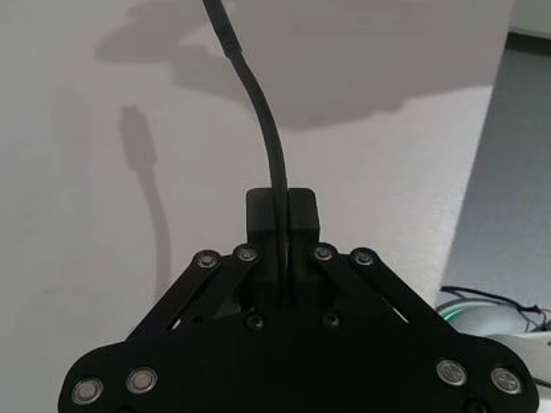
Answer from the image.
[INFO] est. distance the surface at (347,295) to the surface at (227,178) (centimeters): 14
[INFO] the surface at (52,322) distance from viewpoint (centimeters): 24
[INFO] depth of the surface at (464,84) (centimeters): 29
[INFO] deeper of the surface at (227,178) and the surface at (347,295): surface at (227,178)
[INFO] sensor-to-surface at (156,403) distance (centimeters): 10
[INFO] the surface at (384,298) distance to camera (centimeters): 14
